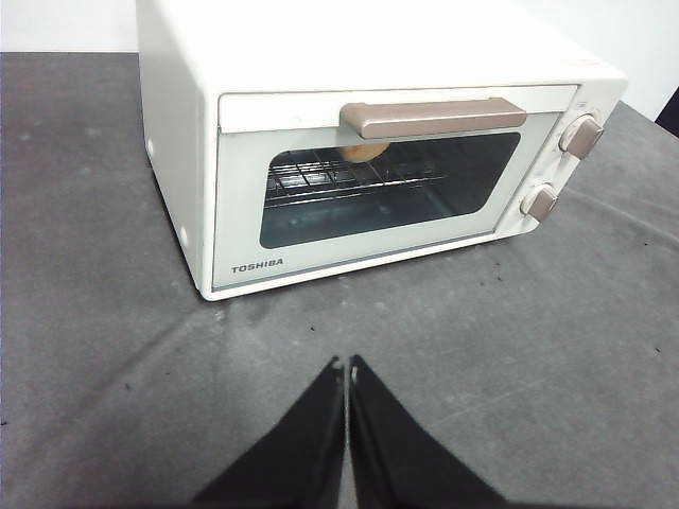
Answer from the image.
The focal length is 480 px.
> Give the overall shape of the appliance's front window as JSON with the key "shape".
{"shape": "rounded rectangle"}
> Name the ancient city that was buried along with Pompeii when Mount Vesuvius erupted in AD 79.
Herculaneum was buried along with Pompeii.
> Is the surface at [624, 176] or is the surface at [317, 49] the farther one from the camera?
The surface at [624, 176], it's more distant.
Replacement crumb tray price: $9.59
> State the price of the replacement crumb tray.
$9.59
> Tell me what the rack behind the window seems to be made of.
It seems to be made of metal wire.
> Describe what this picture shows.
A white Toshiba toaster oven with a round, tan item inside sits on a dark grey surface, with a dark gripper at the bottom edge of the view.
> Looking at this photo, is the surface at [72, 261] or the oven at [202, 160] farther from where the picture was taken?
the surface at [72, 261]
